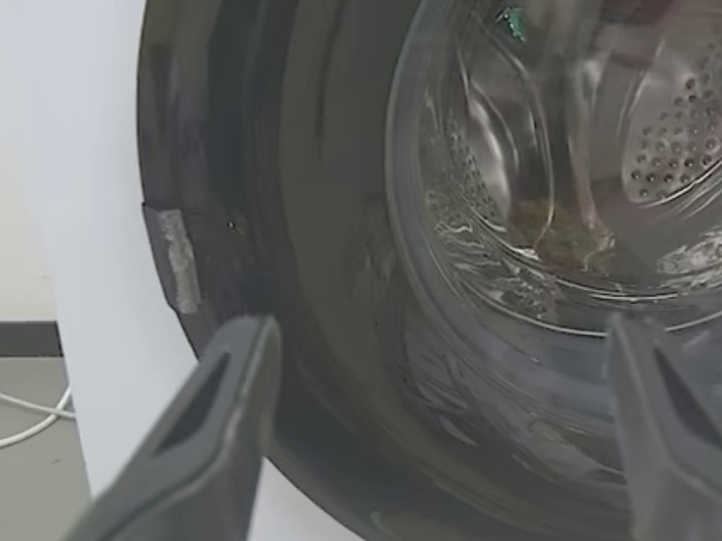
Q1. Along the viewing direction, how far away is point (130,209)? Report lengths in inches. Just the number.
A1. 15.3

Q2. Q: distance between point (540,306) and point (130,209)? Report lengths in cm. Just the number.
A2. 20.9

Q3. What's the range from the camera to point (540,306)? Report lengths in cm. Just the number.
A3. 44.0

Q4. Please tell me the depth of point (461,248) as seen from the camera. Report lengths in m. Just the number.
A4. 0.419

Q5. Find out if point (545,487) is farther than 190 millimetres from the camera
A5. yes

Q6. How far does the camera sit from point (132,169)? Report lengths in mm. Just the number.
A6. 381

